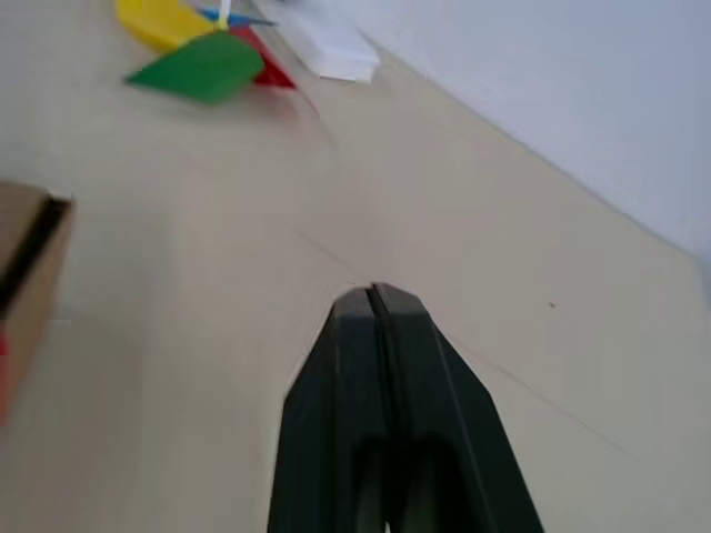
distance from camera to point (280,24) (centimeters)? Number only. 43.2
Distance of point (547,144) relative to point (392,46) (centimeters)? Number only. 23.4
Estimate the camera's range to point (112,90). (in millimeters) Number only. 269
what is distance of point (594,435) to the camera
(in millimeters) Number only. 252
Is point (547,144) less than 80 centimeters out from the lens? Yes.
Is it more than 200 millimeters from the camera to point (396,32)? Yes.
